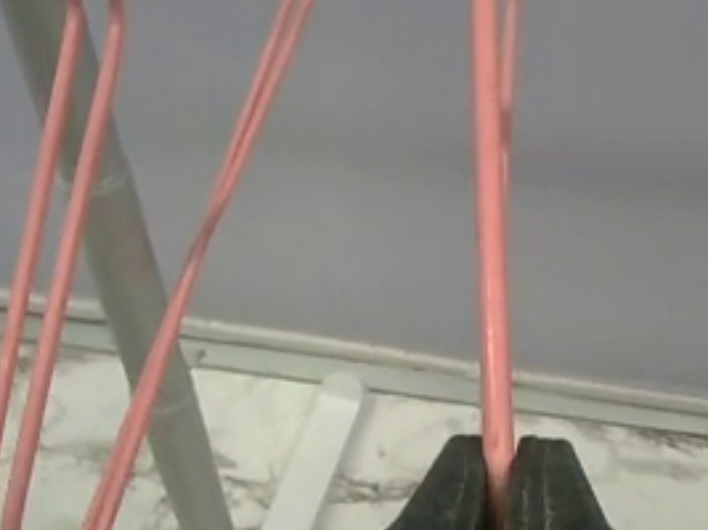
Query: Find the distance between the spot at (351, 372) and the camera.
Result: 743 mm
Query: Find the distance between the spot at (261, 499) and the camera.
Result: 681 mm
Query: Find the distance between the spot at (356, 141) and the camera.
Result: 625 mm
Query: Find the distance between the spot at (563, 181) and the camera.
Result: 605 mm
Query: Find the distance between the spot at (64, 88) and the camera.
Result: 295 mm
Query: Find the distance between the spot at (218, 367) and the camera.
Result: 758 mm
